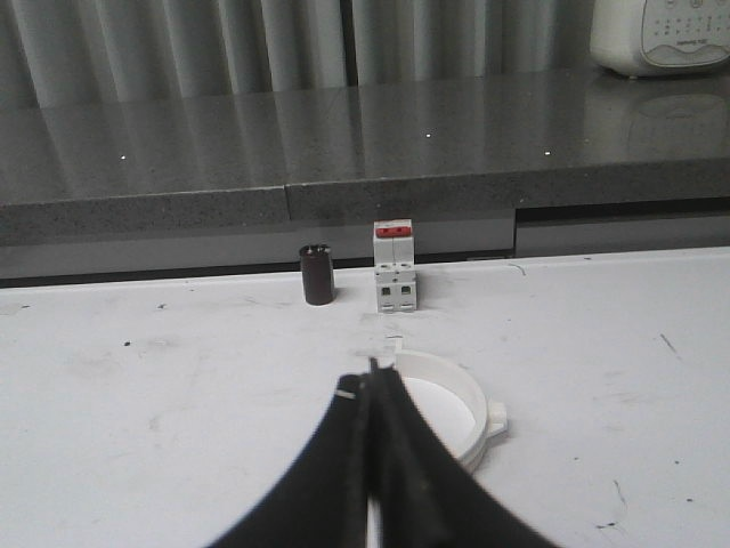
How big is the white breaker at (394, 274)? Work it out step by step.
Real size ≈ 8.1 cm
Edge pixels: (391, 221), (397, 311)
Size in pixels = √((397 − 391)² + (311 − 221)²) = 90 px
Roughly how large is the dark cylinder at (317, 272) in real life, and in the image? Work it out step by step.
Real size ≈ 5.7 cm
Edge pixels: (314, 244), (321, 304)
Size in pixels = √((321 − 314)² + (304 − 244)²) = 60 px
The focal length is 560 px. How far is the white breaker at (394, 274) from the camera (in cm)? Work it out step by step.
Depth = focal length × real size ÷ size in pixels = 560 × 8.1 ÷ 90 = 50.4 cm
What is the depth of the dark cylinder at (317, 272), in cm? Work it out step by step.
Depth = focal length × real size ÷ size in pixels = 560 × 5.7 ÷ 60 = 53.2 cm
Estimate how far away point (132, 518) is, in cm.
32.4
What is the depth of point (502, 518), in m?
0.065
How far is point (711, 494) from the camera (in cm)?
30.6
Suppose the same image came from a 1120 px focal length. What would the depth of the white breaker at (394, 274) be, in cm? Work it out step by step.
Depth = focal length × real size ÷ size in pixels = 1120 × 8.1 ÷ 90 = 100.8 cm
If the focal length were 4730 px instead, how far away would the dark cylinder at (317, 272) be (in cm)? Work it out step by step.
Depth = focal length × real size ÷ size in pixels = 4730 × 5.7 ÷ 60 = 449.4 cm
